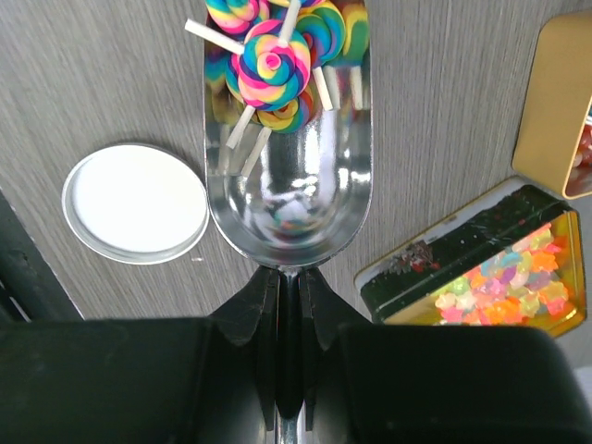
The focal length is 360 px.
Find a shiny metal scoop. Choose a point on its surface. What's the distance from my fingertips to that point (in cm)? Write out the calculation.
Where the fingertips would meet: pixel (290, 265), depth ≈ 14.9 cm
Shiny metal scoop: pixel (289, 216), depth ≈ 12.4 cm
Forward = object depth − fingertip depth = 12.4 − 14.9 = -2.5 cm
Right of the fingertips ≈ 0.0 cm
Down from the fingertips ≈ -2.0 cm
Straight-line distance = √(forward² + right² + down²) = √((-2.5)² + 0.0² + (-2.0)²) = 3.2 cm
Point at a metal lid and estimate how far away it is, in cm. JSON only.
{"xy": [134, 203], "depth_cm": 23.2}
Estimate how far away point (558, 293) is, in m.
0.35
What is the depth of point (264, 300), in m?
0.09
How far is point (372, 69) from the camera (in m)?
0.22
